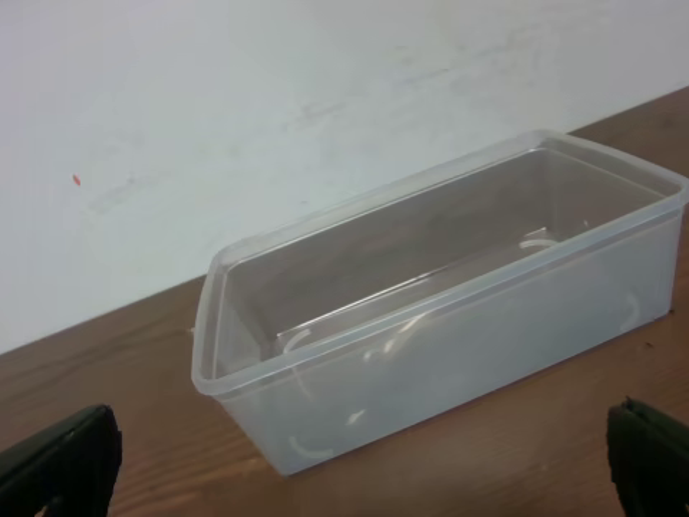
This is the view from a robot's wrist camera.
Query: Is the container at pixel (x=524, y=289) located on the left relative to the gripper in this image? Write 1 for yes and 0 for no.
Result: 0
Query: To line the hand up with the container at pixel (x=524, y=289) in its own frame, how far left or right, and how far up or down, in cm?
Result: 8.4 to the right, 6.2 down
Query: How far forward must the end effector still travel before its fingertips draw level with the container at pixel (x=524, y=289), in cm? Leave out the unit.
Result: 16.7
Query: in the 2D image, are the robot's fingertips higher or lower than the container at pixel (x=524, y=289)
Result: lower
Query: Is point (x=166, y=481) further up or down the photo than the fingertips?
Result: down
